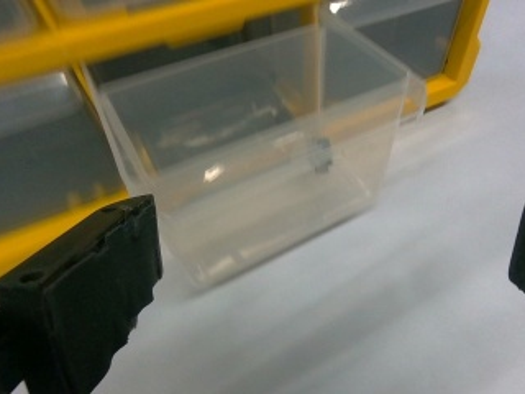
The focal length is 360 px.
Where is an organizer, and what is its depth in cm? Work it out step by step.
Position in the image: (251, 127)
Edges: (243, 45), (307, 236)
Span in the image = √((307 − 243)² + (236 − 45)²) = 201 px
Physical span ≈ 11.3 cm
Distance from the camera = focal length × physical span / span in the image = 360 × 11.3 / 201 = 20.2 cm
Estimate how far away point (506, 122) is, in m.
0.284
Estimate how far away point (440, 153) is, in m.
0.264
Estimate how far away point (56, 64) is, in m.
0.147
